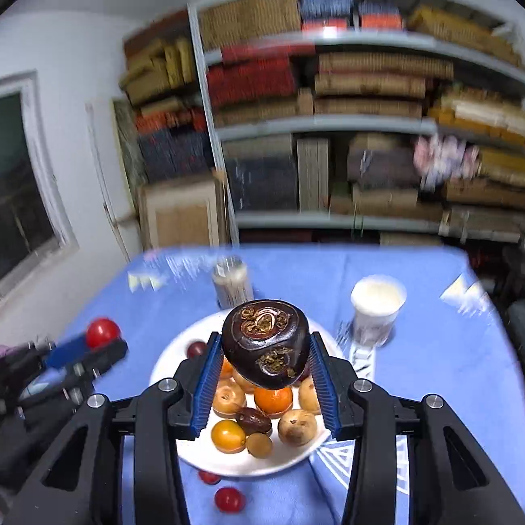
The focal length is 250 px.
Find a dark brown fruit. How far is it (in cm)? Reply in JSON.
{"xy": [266, 348], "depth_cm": 10.6}
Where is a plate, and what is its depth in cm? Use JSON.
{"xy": [233, 465], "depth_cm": 20.8}
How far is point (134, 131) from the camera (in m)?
1.316
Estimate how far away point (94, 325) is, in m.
0.152
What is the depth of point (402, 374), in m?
0.286
